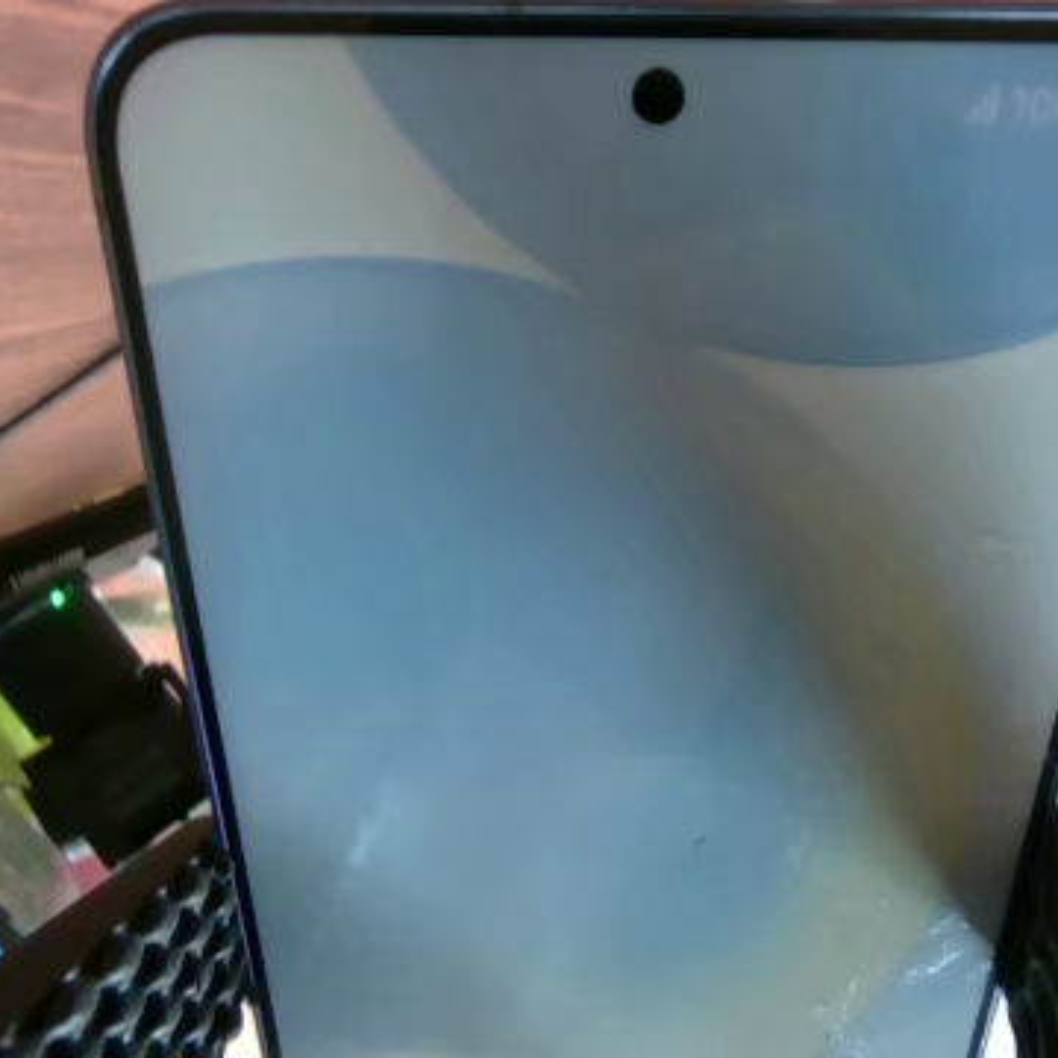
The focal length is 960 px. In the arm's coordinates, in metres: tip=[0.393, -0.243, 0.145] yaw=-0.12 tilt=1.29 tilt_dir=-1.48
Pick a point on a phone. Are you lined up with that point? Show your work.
Phone: at (656, 310)
Spot straight below the gripper: (580, 868)
Error right in the picture ≈ 0.035 m
Error up in the picture ≈ 0.020 m
Picture right, in the arm's axes = (cos(yaw), sin(yaw)) = (cos(-0.12), sin(-0.12)) = (0.993, -0.120)
Picture up, in the arm's axes = (-sin(yaw), cos(yaw)) = (0.120, 0.993)
Move = error right · picture right + error up · picture up = 0.035 · (0.993, -0.120) + 0.020 · (0.120, 0.993) = (0.037, 0.016) m
New position = tip + move = (0.393, -0.243) + (0.037, 0.016) = (0.430, -0.227) m
Distance to move = √(0.037² + 0.016²) = 0.040 m
Lined up (within 0.02 m)? 0.040 ≥ 0.02, so no
